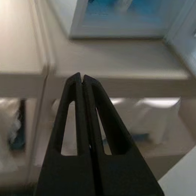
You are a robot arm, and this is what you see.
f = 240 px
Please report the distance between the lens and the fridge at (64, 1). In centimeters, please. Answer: Estimated at 69.3 centimeters.
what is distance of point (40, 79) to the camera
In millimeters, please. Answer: I'd estimate 587 millimeters.
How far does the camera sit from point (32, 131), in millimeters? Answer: Looks like 763 millimeters.
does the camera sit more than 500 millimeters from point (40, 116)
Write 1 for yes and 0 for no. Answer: 1
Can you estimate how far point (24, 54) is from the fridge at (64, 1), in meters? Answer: The distance is about 0.216 meters.
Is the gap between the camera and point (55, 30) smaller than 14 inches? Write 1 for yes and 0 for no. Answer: 0
